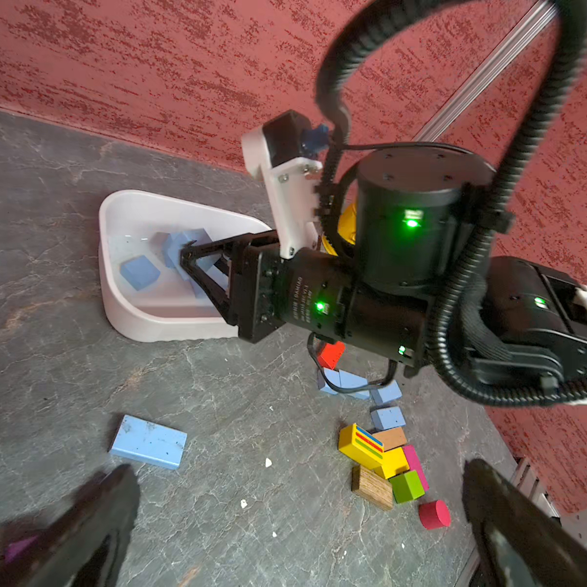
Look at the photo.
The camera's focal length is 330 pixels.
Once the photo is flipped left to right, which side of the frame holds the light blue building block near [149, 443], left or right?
Right.
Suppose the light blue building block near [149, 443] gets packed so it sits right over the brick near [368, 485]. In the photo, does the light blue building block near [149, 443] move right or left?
Right.
